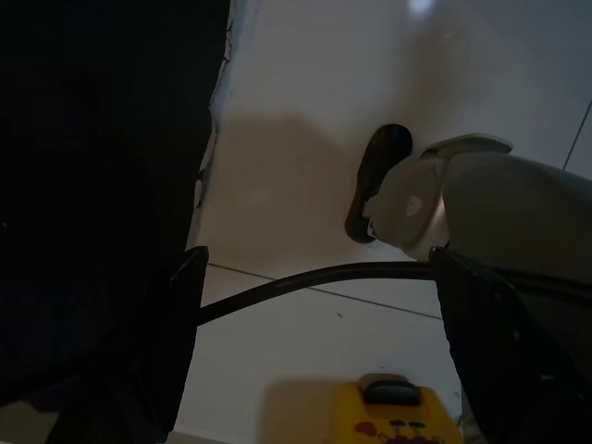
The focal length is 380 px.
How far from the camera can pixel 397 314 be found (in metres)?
0.647

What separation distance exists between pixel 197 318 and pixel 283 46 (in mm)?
517

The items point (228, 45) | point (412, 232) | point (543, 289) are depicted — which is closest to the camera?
point (543, 289)

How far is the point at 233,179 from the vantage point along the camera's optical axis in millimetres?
585

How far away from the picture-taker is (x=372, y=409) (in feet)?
2.093

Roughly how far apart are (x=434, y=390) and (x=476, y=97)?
19.80 inches

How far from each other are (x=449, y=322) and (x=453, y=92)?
53.8 cm

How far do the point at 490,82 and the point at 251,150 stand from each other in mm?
368

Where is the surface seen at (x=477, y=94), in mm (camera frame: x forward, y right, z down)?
(557, 264, -182)

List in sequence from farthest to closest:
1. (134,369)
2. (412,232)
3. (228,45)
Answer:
(228,45) > (412,232) > (134,369)

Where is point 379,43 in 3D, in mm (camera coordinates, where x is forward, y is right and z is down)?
(540, 115, -249)

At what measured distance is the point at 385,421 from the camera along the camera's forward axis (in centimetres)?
61.5

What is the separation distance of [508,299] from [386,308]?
595 mm

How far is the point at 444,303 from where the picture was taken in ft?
0.332

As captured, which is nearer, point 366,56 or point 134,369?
point 134,369

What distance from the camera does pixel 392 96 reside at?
0.560 metres

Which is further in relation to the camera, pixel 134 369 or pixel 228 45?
pixel 228 45

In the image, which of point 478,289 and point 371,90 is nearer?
point 478,289

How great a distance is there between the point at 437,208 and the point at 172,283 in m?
0.178

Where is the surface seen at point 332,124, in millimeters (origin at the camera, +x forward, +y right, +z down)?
(568, 50, -140)

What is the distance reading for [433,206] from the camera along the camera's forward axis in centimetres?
22.7

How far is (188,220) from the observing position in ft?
1.818

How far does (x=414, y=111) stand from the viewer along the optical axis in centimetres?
56.4
